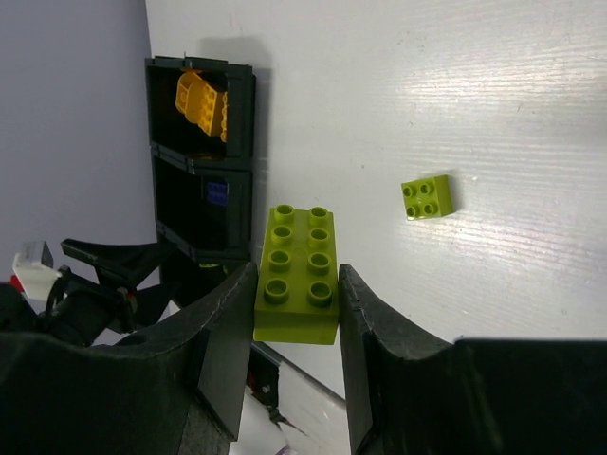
viewer distance to the surface at [84, 74] = 650 mm
the surface at [389, 177] / the surface at [84, 74] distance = 607 mm
the surface at [500, 236] distance from viewpoint = 273 mm
